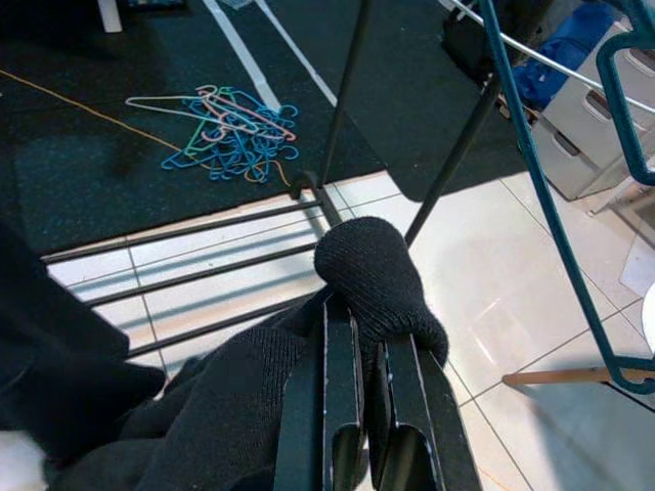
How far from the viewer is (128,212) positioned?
98.1cm

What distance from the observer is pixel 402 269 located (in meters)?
0.097

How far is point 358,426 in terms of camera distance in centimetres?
6.5

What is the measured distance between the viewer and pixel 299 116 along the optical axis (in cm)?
130.7

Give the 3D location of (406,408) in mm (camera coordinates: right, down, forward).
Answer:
(11, 26, 67)

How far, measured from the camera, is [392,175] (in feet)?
4.217

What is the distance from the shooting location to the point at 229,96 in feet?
4.188

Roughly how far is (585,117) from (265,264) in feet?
3.585

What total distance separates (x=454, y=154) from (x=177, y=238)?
0.686 metres

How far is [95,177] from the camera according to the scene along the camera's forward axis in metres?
1.016

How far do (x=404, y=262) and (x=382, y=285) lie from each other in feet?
0.043

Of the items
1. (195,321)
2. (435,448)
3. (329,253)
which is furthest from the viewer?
(195,321)

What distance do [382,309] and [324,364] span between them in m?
0.018

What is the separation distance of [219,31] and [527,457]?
1584 millimetres

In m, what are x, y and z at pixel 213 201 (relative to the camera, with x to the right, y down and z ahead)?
(-0.307, -0.107, 1.051)

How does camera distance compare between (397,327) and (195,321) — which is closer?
(397,327)

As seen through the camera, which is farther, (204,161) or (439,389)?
(204,161)

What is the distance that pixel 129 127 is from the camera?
113.0 centimetres

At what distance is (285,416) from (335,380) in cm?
1.0

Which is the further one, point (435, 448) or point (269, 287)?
point (269, 287)

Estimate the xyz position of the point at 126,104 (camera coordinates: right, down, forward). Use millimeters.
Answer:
(-591, -393, 1176)

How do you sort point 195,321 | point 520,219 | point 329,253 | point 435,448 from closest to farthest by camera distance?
point 435,448 → point 329,253 → point 195,321 → point 520,219

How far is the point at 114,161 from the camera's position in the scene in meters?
1.055
